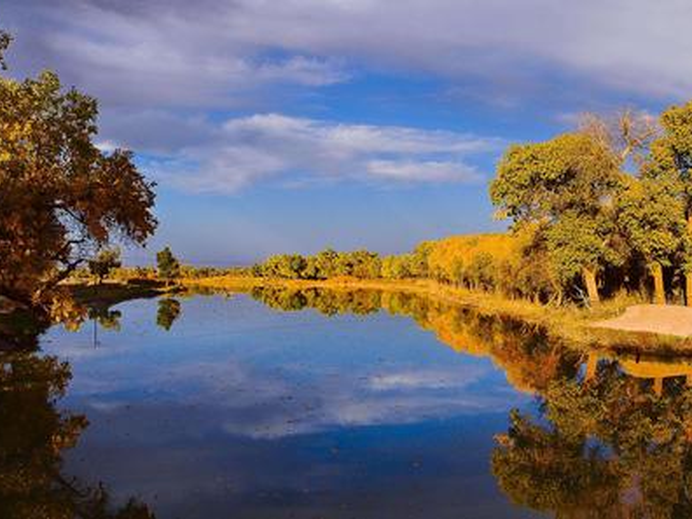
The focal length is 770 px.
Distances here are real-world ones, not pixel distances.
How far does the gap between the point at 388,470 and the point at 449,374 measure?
15.6 meters

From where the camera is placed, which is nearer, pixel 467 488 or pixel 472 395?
pixel 467 488

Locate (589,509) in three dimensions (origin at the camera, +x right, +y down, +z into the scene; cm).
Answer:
(479, 491, 1516)

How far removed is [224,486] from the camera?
56.0 feet

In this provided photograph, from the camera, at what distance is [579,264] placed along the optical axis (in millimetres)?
49700

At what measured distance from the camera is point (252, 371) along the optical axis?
34307 millimetres

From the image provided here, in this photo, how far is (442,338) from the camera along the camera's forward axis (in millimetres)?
48338

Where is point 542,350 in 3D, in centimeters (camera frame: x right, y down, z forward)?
(1020, 472, 4003)

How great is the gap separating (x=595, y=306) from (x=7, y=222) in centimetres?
3890

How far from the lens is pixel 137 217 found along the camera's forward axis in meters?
20.0

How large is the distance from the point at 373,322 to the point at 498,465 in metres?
40.1

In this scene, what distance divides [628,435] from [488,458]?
14.0 ft

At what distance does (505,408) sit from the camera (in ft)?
85.6

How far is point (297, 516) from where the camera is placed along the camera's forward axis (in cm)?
1512

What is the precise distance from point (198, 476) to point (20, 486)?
3846mm

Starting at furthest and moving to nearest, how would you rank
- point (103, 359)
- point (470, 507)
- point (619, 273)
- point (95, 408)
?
point (619, 273) → point (103, 359) → point (95, 408) → point (470, 507)

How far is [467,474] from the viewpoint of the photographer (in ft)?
59.6

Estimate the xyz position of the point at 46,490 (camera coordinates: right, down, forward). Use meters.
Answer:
(-6.31, 4.86, 16.15)

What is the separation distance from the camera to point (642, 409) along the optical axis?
78.9ft

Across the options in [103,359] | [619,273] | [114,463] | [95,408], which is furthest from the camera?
[619,273]

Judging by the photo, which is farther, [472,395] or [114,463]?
[472,395]

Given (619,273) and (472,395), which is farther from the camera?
(619,273)

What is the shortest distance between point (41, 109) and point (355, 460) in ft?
44.0
